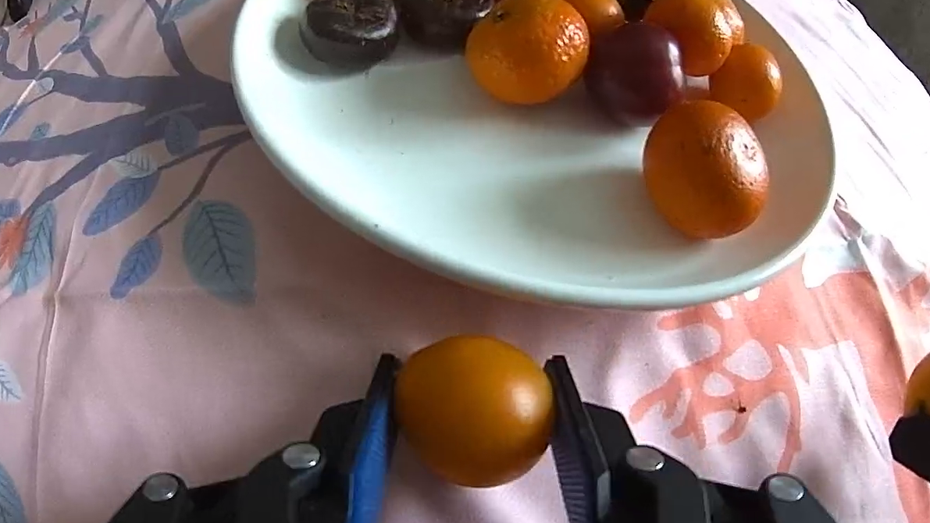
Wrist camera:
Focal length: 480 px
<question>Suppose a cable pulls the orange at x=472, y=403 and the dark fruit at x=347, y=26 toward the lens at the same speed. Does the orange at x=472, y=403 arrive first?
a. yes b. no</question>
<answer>a.</answer>
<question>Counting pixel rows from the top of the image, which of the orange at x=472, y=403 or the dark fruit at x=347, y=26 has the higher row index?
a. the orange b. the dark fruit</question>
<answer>a.</answer>
